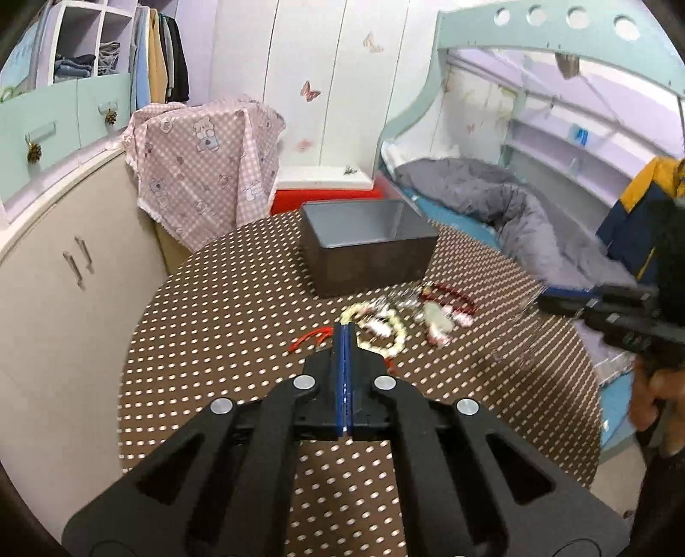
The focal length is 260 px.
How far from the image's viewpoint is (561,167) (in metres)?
1.27

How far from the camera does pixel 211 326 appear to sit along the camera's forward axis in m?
0.23

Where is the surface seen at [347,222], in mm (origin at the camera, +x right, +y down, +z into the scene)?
(3, -45, 278)

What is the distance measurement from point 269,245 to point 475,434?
0.33m

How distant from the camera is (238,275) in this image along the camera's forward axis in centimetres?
28.8

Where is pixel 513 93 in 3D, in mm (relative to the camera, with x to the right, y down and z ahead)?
(1376, -1399, 1481)

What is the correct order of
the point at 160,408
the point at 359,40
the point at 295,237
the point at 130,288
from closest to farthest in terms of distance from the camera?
the point at 160,408, the point at 295,237, the point at 130,288, the point at 359,40

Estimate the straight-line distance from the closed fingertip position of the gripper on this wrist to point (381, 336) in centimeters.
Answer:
12.5

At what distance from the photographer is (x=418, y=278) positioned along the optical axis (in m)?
0.32

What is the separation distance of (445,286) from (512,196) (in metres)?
0.96

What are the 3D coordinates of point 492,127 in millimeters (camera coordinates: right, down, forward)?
(1178, -1092, 1654)

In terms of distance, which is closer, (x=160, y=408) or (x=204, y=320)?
(x=160, y=408)

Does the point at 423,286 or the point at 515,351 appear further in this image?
the point at 423,286

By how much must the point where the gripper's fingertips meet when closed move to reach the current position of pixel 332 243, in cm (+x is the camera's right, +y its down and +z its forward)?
(-1.1, -5.5, 11.1)

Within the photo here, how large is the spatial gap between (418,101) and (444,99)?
0.22 metres

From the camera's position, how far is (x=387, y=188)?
1.56 m

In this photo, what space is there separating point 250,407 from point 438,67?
1.94m

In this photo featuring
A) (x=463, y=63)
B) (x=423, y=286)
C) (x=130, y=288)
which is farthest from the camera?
(x=463, y=63)

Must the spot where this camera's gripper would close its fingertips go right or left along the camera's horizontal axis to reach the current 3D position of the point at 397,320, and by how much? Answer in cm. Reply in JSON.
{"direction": "right", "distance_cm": 5.5}

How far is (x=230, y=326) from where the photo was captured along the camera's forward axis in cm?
23.1

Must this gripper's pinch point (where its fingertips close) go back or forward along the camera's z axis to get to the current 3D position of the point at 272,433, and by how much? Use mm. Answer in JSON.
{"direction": "back", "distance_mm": 76}

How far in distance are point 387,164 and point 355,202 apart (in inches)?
53.01

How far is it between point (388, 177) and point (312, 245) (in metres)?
1.41

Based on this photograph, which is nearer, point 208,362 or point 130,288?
point 208,362

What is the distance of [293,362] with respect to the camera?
0.21 metres

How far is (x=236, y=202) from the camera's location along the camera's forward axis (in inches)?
33.96

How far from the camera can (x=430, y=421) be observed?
0.195 ft
